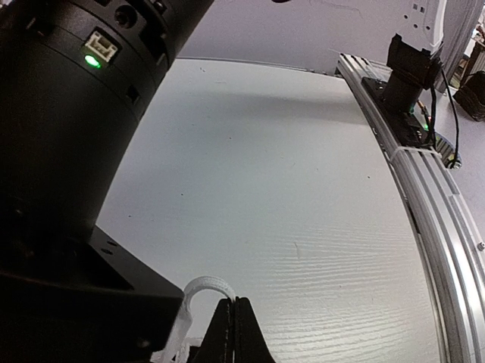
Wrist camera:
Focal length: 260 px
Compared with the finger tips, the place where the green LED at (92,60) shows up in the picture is higher.
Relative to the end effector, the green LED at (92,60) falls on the left.
